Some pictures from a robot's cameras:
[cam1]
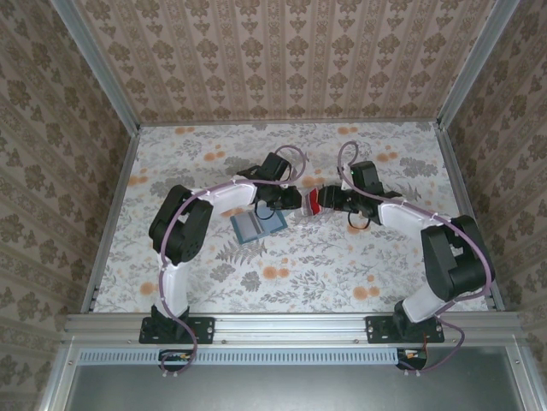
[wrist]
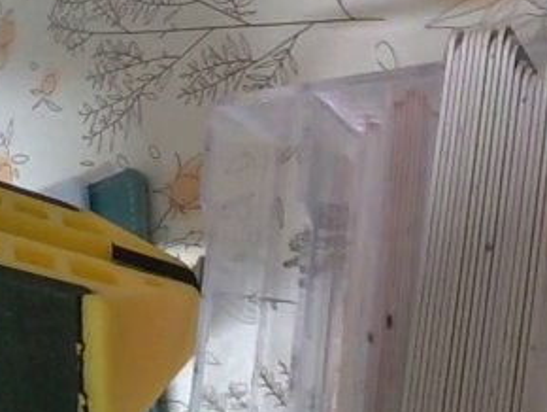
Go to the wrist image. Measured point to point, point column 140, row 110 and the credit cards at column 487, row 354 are 18.2 centimeters apart.
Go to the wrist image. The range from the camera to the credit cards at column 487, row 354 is 9.8 centimeters.
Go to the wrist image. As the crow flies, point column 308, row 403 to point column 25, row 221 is 8.3 centimeters.
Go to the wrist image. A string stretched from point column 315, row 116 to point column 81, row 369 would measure 9.6 centimeters.
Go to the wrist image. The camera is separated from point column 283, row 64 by 21.7 centimeters.
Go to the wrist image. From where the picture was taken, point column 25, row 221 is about 17.1 centimeters away.
